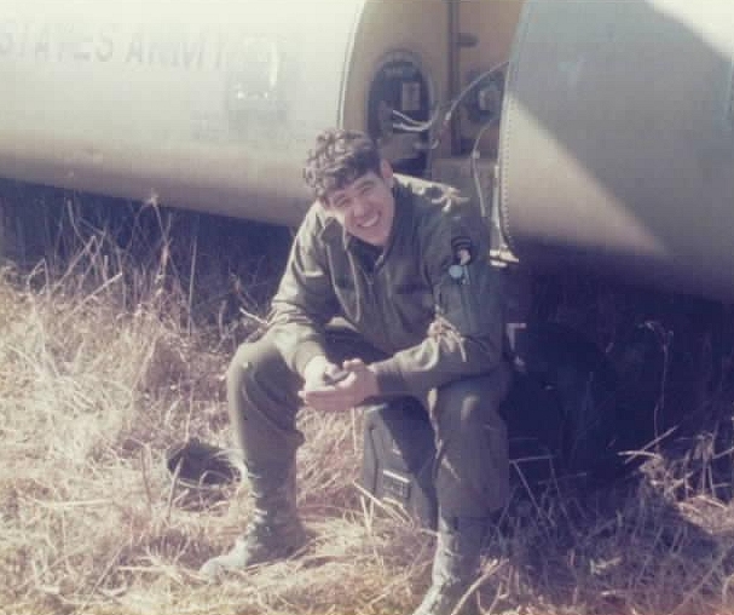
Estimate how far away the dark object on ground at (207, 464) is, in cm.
379.5
